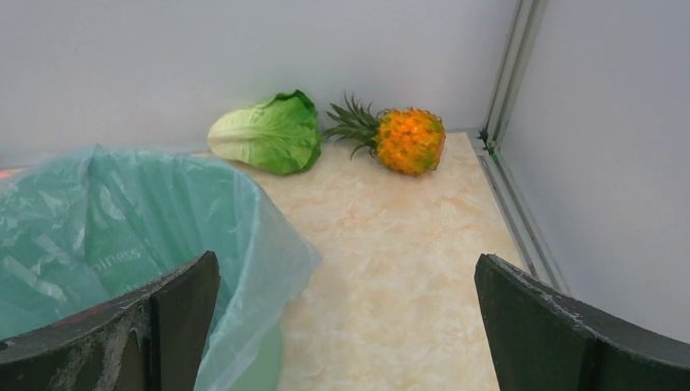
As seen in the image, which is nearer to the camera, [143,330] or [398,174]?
[143,330]

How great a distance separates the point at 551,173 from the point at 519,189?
0.304 feet

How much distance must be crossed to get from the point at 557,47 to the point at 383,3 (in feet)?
0.826

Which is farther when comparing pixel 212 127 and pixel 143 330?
pixel 212 127

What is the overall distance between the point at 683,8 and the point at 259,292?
460mm

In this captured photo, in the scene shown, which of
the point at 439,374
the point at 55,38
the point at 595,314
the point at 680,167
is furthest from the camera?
the point at 55,38

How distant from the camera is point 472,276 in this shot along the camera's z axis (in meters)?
0.590

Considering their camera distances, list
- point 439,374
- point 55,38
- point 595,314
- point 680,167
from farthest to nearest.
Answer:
point 55,38, point 439,374, point 680,167, point 595,314

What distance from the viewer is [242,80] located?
2.282 feet

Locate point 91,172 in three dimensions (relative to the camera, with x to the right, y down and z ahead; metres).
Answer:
(-0.213, -0.019, 0.378)

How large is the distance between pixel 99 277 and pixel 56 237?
57 mm

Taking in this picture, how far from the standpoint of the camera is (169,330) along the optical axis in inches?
4.28

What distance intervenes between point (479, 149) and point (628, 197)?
313mm

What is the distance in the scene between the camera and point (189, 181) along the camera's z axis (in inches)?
14.72

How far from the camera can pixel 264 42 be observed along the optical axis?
2.154 ft

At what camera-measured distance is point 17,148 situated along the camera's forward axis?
740 mm

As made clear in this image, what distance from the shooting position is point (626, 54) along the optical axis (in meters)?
0.483

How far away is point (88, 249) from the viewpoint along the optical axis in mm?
392

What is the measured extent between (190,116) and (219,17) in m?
0.178

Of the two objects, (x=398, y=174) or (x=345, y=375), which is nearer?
(x=345, y=375)

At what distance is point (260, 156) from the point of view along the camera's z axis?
0.695 metres

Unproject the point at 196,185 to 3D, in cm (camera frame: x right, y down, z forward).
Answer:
(-12.4, -0.9, 37.5)

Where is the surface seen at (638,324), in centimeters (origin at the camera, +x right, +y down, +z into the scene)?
(34.2, 15.0, 50.0)
